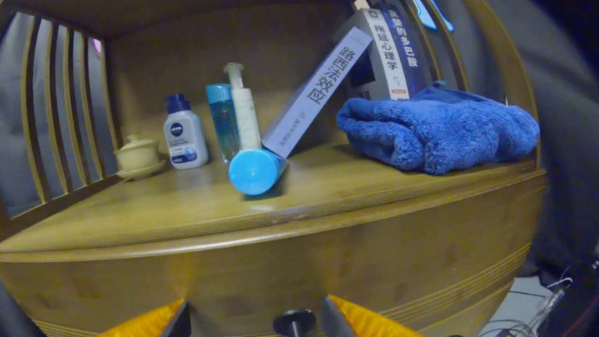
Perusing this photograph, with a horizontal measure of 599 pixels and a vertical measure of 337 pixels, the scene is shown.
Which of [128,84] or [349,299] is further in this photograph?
[128,84]

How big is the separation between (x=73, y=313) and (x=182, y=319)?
11.0cm

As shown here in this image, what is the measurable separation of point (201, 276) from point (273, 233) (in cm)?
4.8

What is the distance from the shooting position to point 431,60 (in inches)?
12.14

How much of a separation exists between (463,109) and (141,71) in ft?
1.750

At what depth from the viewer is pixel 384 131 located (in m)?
0.197

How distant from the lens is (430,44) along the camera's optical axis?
29.6 centimetres

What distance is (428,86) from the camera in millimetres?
329

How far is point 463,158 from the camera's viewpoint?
0.158 metres

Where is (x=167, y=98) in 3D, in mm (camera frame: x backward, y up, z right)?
(-364, 139, -205)

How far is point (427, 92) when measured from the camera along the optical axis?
30.5 centimetres

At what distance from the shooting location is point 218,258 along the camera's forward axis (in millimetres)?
119

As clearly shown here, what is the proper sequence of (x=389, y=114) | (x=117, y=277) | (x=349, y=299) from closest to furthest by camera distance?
(x=117, y=277)
(x=349, y=299)
(x=389, y=114)

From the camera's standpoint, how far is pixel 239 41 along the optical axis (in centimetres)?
45.2

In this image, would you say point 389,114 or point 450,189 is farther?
point 389,114

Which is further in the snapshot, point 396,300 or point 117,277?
point 396,300

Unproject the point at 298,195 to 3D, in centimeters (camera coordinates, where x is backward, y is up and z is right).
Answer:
(-16.0, -1.9, 0.0)

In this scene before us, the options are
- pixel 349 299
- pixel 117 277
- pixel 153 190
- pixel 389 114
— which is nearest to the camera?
pixel 117 277

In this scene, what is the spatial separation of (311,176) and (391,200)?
3.03 inches

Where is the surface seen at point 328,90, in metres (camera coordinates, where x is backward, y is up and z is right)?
(-0.323, 0.118, 0.040)

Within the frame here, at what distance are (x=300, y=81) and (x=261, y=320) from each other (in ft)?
1.543

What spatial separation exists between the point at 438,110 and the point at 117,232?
9.39 inches

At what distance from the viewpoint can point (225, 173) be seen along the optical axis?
0.918 ft
